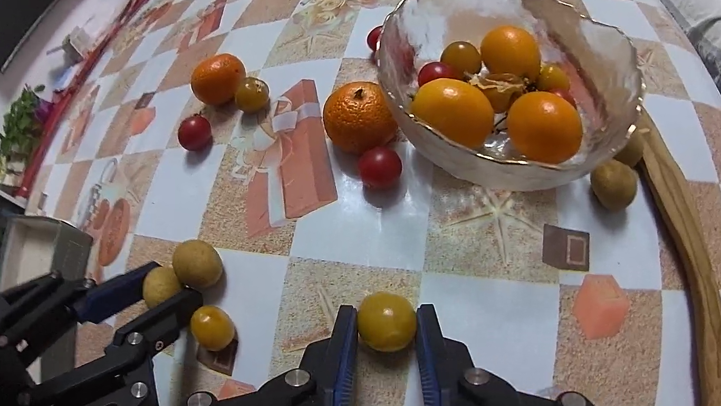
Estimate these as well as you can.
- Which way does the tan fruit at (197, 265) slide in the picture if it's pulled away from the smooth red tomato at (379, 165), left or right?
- left
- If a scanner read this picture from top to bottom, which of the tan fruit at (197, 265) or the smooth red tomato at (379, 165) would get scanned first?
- the smooth red tomato
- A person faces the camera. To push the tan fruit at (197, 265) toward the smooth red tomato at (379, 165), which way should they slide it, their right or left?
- left
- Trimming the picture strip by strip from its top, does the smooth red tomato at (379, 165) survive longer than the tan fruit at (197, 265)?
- no
